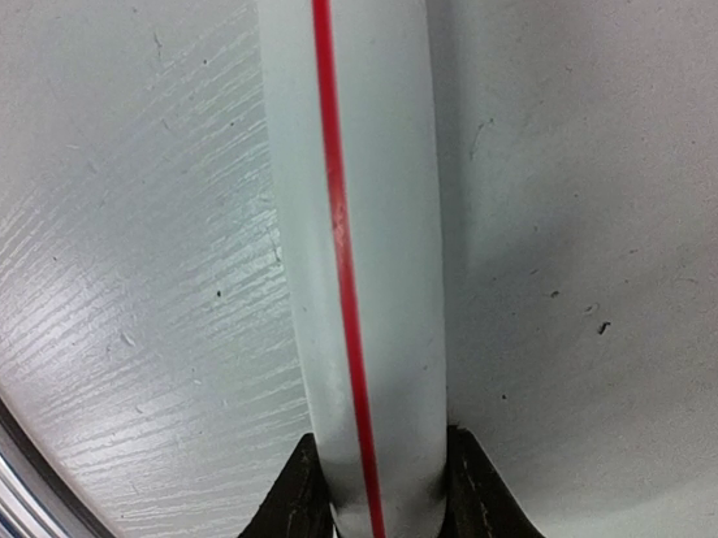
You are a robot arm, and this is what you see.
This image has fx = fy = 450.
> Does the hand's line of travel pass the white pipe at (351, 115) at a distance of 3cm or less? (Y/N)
N
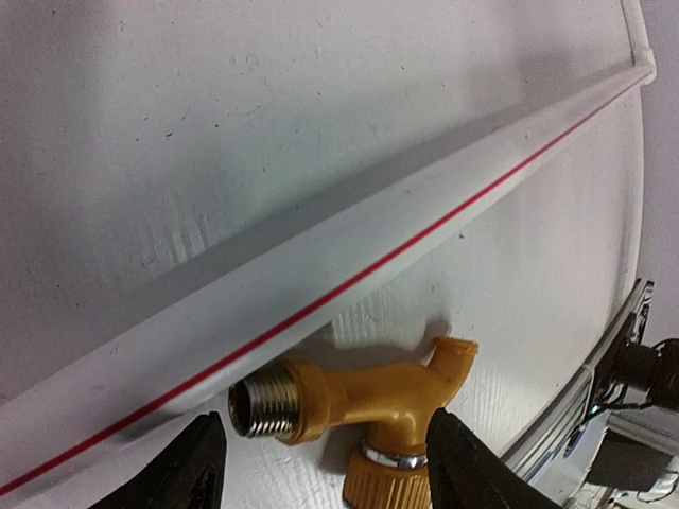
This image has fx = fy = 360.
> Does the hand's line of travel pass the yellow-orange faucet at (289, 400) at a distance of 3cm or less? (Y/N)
Y
